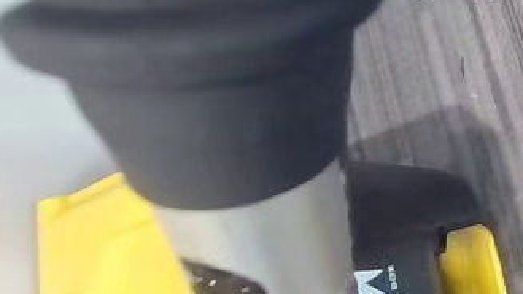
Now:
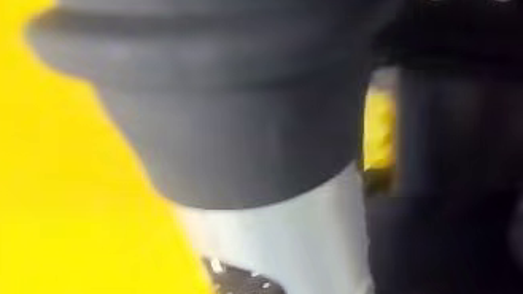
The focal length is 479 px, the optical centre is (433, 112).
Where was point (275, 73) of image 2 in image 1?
on the gripper
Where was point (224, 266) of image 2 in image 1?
on the gripper
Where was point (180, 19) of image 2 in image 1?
on the gripper
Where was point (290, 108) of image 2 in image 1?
on the gripper
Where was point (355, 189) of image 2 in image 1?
on the gripper
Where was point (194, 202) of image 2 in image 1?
on the gripper
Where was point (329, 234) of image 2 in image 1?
on the gripper
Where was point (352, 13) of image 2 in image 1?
on the gripper
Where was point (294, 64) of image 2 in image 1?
on the gripper
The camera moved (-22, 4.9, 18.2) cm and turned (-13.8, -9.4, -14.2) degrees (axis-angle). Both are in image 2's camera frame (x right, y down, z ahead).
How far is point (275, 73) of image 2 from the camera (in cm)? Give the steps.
Match in image 1: it moves with the camera, so can't triangulate
Estimated depth ≈ 5.2 cm
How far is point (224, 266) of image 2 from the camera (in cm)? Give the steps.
Match in image 1: it moves with the camera, so can't triangulate
Estimated depth ≈ 6.2 cm
